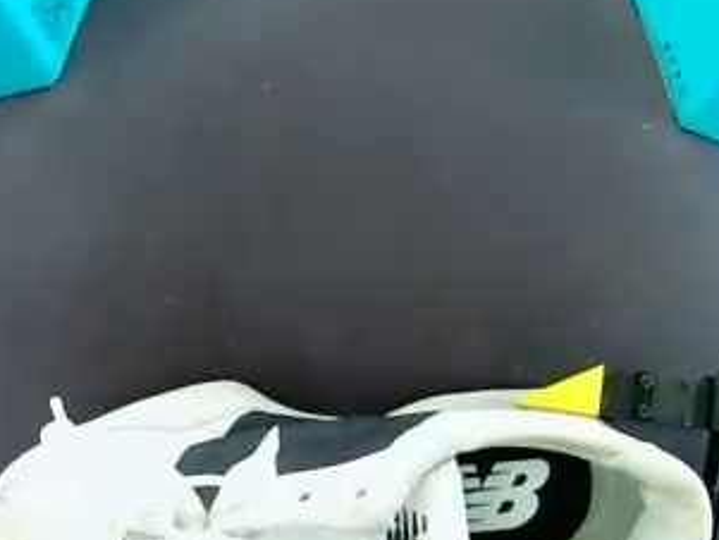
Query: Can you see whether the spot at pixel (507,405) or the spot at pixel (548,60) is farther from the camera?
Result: The spot at pixel (548,60)
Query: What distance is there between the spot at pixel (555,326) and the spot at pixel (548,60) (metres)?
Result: 0.179 metres
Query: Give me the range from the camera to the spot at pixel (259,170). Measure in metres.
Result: 0.258 metres
